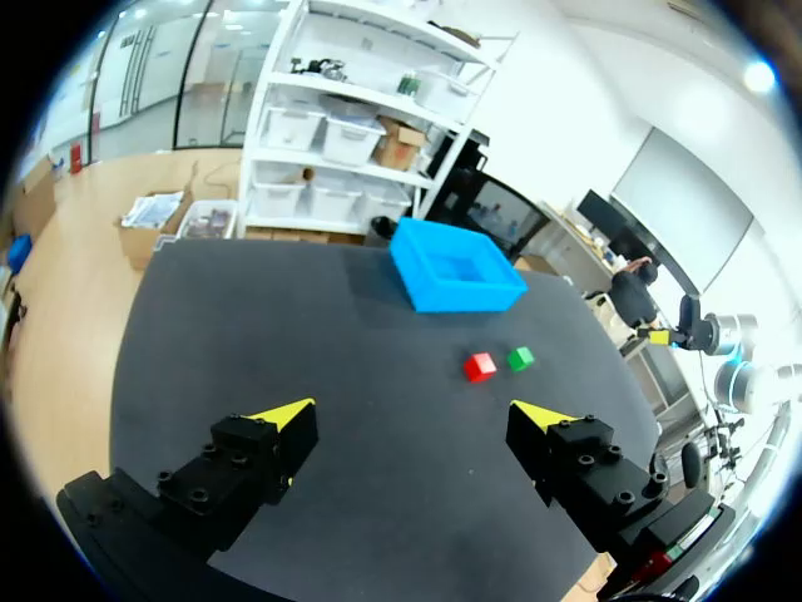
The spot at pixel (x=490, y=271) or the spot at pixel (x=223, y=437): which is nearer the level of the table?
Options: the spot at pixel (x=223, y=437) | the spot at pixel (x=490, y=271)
the spot at pixel (x=490, y=271)
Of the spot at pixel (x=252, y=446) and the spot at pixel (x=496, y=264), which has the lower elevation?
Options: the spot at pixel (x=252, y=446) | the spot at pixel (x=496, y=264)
the spot at pixel (x=496, y=264)
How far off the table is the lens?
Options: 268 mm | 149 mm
268 mm
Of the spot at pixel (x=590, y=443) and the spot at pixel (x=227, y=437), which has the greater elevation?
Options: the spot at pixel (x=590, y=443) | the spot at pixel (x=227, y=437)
the spot at pixel (x=590, y=443)
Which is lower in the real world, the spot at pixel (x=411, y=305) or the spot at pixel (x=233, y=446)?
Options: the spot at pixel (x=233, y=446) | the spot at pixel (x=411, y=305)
the spot at pixel (x=411, y=305)
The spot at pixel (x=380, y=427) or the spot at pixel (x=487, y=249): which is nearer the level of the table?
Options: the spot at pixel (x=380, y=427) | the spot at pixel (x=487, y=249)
the spot at pixel (x=380, y=427)
